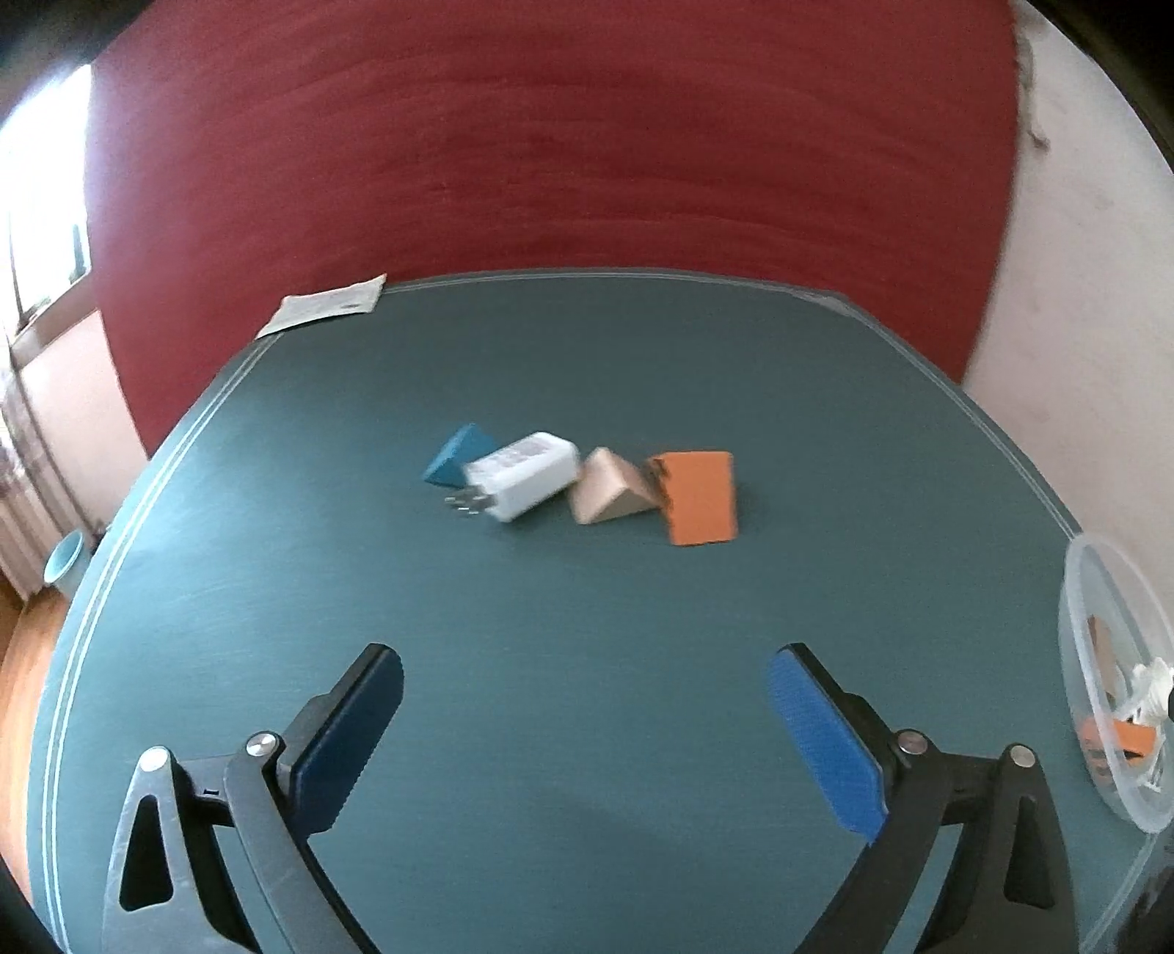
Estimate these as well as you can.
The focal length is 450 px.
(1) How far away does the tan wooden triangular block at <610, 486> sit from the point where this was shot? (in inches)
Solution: About 8.3 in from the camera.
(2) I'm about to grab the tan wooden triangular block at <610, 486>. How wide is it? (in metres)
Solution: My estimate is 0.037 m.
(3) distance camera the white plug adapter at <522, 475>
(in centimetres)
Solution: Maybe 19.9 cm.
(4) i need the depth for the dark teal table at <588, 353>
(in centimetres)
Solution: 34.7 cm or so.
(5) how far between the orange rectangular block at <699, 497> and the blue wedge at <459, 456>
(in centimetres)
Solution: It comes to 12.0 cm.
